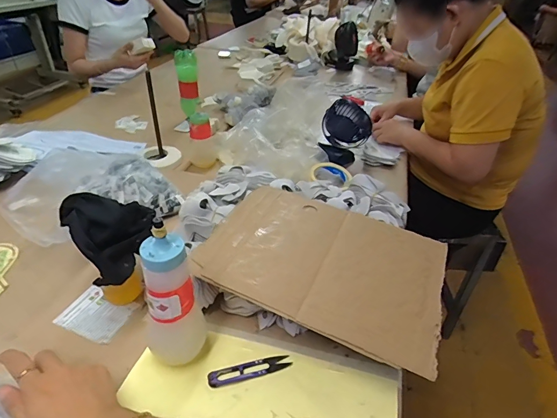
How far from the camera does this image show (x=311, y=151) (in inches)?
37.19

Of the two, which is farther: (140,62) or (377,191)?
(140,62)

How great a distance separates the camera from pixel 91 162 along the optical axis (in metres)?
0.671

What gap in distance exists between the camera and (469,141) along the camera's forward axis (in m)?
0.820

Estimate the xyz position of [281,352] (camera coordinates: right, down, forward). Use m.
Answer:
(0.004, 0.184, 0.485)

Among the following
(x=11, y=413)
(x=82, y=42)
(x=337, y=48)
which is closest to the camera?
(x=11, y=413)

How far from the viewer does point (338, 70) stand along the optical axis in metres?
1.652

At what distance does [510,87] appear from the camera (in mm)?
783

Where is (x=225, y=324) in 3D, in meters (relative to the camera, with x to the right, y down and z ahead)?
(-0.073, 0.159, 0.518)

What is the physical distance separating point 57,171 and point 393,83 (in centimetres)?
128.4

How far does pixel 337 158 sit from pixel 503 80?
0.385 meters

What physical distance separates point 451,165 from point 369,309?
0.566 m

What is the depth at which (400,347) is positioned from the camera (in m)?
0.441

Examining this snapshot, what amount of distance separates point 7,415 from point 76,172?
1.336 feet

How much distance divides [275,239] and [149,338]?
0.702ft

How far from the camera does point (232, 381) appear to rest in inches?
17.70

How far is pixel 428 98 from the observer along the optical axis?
1.030 m

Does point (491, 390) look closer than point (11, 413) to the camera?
No

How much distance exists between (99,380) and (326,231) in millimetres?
351

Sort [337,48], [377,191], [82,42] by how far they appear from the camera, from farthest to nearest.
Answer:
[337,48]
[82,42]
[377,191]

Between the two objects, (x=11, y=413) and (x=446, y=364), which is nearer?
(x=11, y=413)

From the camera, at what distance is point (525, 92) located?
2.679 ft

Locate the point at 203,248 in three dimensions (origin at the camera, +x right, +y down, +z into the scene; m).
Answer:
(-0.103, 0.055, 0.521)
